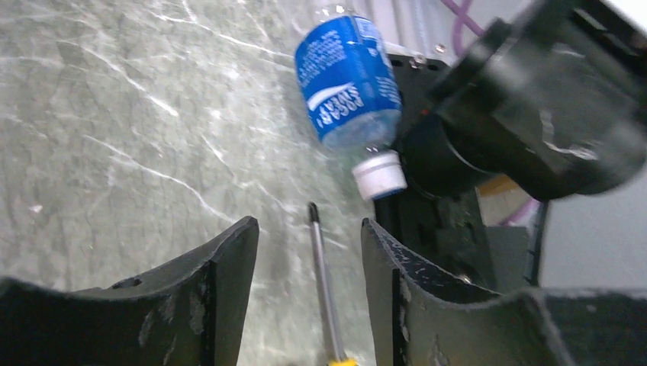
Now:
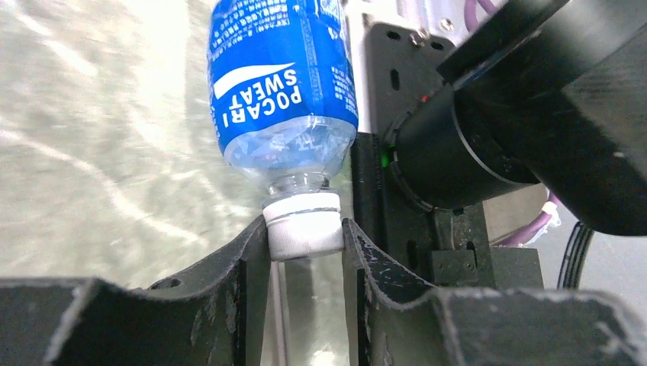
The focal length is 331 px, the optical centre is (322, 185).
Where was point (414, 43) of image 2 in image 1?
[414, 67]
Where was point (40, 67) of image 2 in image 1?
[144, 115]
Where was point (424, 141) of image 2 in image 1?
[422, 147]
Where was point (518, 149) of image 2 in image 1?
[476, 149]
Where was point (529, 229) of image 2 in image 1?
[519, 210]
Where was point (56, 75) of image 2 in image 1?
[155, 120]
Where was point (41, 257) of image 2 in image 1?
[160, 246]
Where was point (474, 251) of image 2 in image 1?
[472, 229]
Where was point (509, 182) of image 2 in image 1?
[484, 173]
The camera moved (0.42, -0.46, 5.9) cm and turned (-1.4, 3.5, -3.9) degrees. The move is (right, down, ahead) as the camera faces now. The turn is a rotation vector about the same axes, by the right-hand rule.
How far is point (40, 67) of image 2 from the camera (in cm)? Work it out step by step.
Same point in image 1: (144, 115)
Lens distortion: small
With the camera's turn undone = (144, 115) rotated by (1.4, -3.5, 3.9) degrees = (122, 91)
Disparity in x = 122 − 40 = 82 px
Pixels from centre = 122 − 322 = -200 px
Depth = (focal length × move right − pixels from centre × move ahead) ÷ disparity = (331 × 0.42 − (-200) × 5.9) ÷ 82 = (139.02 − (-1180)) ÷ 82 = 1319.02 ÷ 82 = 16.1 cm
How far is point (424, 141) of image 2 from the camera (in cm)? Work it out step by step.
Same point in image 1: (422, 147)
Lens distortion: small
With the camera's turn undone = (422, 147) rotated by (1.4, -3.5, 3.9) degrees = (403, 146)
Disparity in x = 403 − 424 = -21 px
Pixels from centre = 403 − 322 = 81 px
Depth = (focal length × move right − pixels from centre × move ahead) ÷ disparity = (331 × 0.42 − 81 × 5.9) ÷ (-21) = (139.02 − 477.9) ÷ (-21) = -338.88 ÷ (-21) = 16.1 cm
